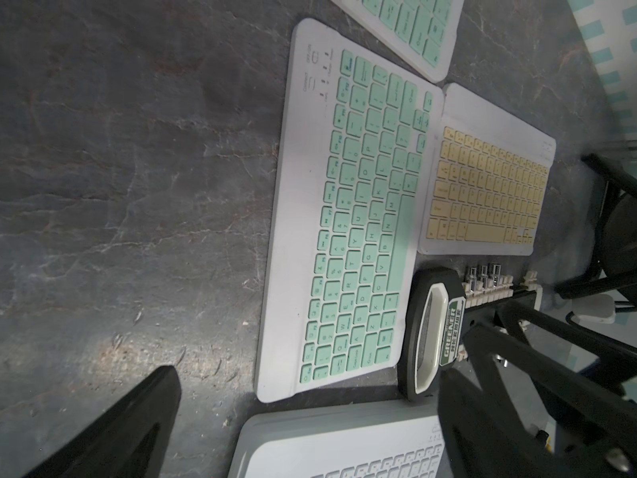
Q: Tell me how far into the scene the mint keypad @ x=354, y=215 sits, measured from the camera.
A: 8.6 inches
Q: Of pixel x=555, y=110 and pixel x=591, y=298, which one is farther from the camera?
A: pixel x=591, y=298
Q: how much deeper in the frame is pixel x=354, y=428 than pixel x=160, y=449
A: 5.5 inches
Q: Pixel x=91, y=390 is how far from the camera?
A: 5.6 inches
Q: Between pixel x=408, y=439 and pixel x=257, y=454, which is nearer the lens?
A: pixel x=257, y=454
